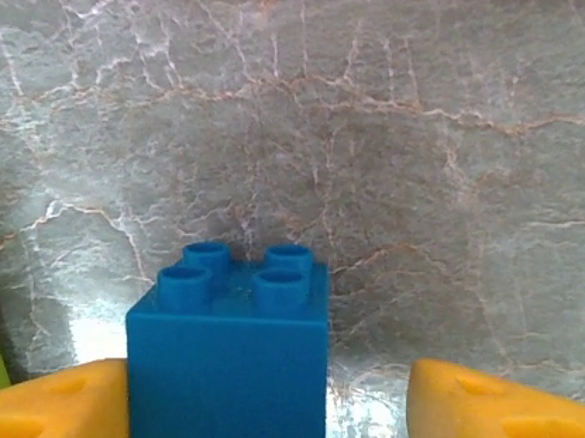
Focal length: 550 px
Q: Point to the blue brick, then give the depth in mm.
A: (226,393), 87 mm
